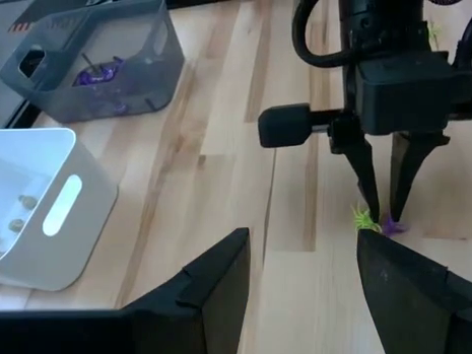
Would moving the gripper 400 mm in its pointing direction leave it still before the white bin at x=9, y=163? No
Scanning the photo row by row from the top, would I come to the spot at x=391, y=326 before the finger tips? No
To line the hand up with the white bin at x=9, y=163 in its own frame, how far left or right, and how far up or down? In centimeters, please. 31.5 cm to the left, then 4.8 cm down
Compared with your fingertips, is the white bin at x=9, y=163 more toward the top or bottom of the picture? Top
